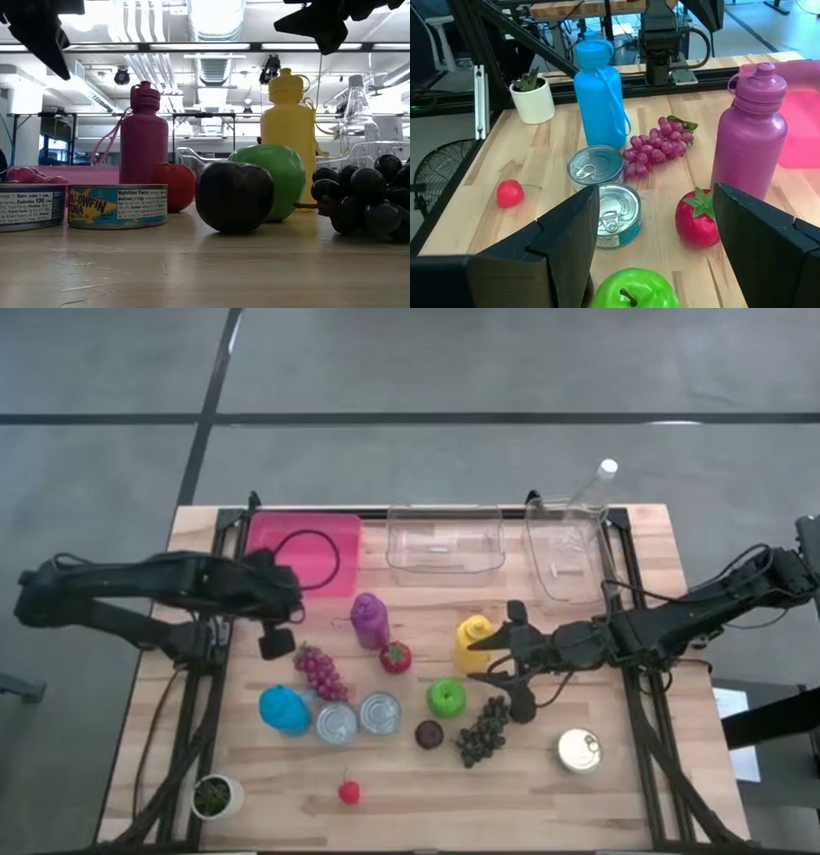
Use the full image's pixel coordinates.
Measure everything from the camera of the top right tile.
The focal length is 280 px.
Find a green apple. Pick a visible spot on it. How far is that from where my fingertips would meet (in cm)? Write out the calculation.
Where the fingertips would meet: at (663, 199), depth ≈ 10.9 cm
Green apple: at (630, 290), depth ≈ 23.6 cm
Ahead = object depth − fingertip depth = 23.6 − 10.9 = 12.7 cm
Right of the fingertips ≈ -1.5 cm
Down from the fingertips ≈ 9.9 cm
Distance = √(ahead² + right² + down²) = √(12.7² + (-1.5)² + 9.9²) = 16.2 cm
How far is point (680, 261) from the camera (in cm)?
32.6
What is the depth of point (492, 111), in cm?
61.7
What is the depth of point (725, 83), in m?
0.637
